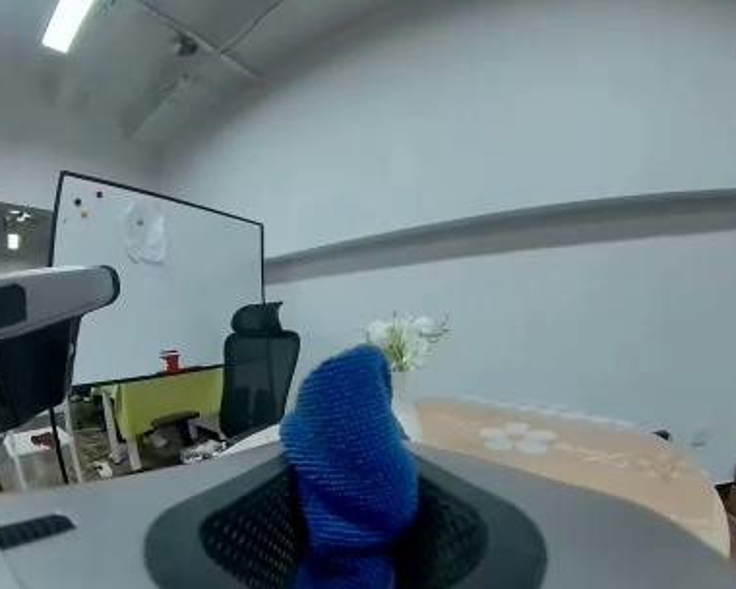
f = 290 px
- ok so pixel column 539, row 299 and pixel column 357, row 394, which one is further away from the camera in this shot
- pixel column 539, row 299
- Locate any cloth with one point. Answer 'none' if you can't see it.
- column 347, row 471
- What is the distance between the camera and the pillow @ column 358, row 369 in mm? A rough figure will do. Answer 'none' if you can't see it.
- none
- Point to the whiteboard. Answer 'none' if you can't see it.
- column 155, row 279
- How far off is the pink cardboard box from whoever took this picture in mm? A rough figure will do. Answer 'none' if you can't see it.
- none
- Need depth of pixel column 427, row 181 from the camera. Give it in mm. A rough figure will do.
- 1375 millimeters
